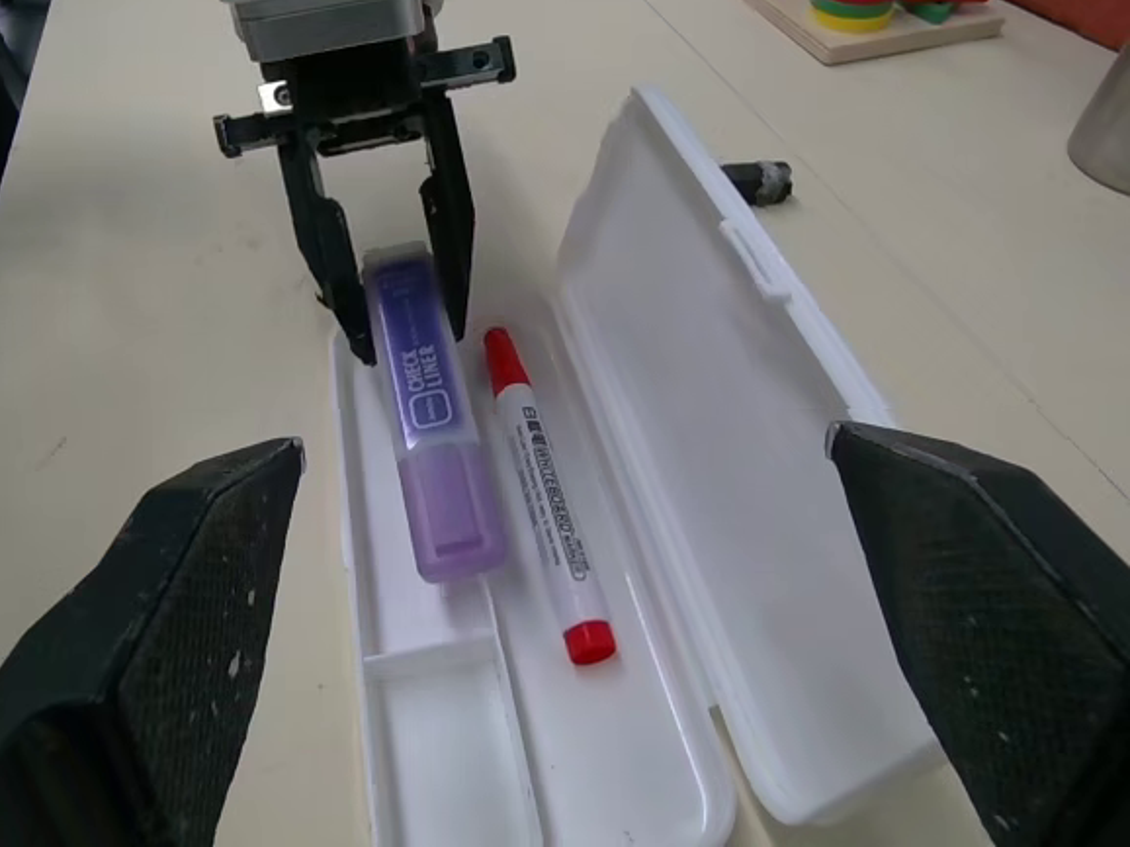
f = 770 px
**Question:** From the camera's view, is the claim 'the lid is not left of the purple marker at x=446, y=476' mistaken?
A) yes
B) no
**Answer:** B

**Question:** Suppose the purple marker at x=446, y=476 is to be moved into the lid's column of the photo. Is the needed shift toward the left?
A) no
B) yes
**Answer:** A

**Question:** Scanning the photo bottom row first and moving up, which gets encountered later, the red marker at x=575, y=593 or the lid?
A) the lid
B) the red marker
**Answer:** A

